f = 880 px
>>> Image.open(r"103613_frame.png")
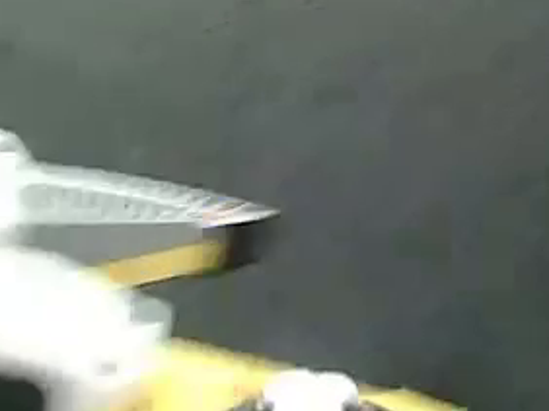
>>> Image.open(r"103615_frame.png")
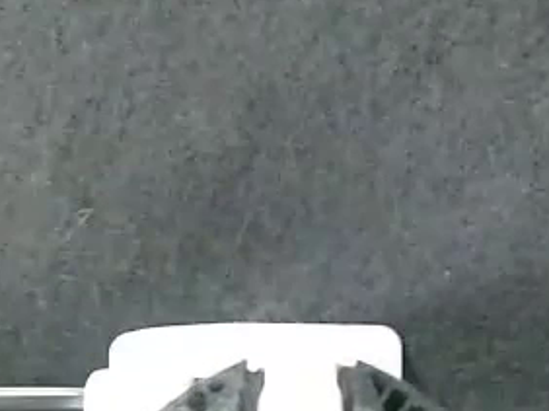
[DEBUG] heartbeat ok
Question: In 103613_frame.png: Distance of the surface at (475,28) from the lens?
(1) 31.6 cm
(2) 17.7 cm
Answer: (1)

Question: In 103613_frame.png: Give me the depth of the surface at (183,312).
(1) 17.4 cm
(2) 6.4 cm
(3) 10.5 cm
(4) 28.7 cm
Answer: (4)

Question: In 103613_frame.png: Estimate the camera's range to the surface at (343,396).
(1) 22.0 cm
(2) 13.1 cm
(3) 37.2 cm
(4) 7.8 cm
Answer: (2)

